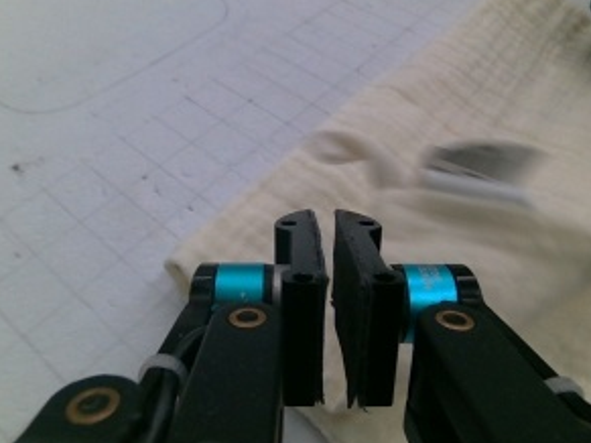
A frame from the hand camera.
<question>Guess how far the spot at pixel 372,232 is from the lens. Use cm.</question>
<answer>9.7 cm.</answer>
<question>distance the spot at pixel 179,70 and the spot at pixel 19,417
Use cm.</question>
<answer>17.1 cm.</answer>
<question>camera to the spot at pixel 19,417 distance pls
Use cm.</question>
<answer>12.3 cm.</answer>
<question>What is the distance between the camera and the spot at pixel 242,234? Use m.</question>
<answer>0.169 m.</answer>
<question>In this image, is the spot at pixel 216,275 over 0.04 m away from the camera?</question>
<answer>Yes.</answer>
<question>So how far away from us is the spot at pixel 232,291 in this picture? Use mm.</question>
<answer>82 mm.</answer>
